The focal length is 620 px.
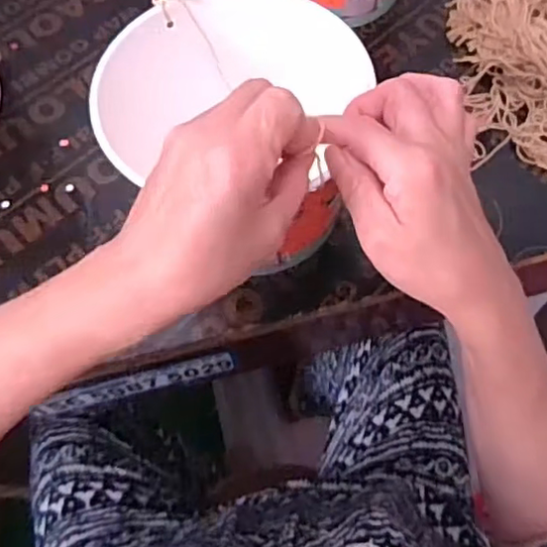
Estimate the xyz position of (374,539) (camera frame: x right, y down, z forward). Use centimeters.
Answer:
(5.6, 14.3, 34.5)

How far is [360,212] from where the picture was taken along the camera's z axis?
0.313 m

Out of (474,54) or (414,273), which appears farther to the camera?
(474,54)

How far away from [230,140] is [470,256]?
129mm

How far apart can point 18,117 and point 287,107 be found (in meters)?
0.342

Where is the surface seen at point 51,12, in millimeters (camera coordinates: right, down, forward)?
(-203, -243, 580)

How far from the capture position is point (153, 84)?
0.379 m

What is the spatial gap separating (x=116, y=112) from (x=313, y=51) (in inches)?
4.98

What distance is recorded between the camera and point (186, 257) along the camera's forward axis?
0.281 meters

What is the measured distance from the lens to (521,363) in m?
0.328

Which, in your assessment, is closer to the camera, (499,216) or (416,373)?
(499,216)

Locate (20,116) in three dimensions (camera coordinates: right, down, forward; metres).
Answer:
(-0.208, -0.134, 0.536)

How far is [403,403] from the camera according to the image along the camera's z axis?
25.18 inches

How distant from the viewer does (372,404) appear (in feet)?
2.154

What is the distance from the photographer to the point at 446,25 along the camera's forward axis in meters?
0.540

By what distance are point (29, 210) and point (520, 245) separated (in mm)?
382

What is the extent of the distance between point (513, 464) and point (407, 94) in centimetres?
22.7

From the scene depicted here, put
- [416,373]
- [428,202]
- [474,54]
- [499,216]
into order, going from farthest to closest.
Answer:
[416,373]
[474,54]
[499,216]
[428,202]

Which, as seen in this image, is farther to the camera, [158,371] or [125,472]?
[125,472]

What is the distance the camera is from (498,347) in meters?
0.316

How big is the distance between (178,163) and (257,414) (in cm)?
98.0

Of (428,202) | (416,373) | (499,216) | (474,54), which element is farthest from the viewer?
(416,373)

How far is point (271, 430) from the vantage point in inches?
47.17
